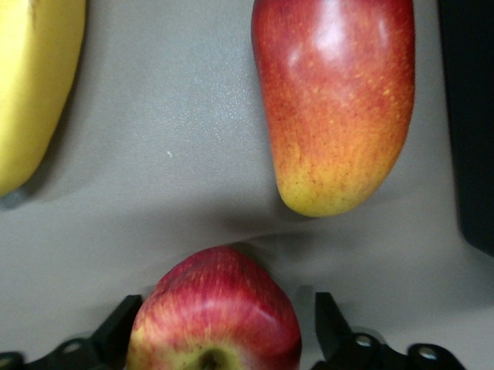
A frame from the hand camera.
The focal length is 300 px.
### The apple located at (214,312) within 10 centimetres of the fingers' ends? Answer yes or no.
yes

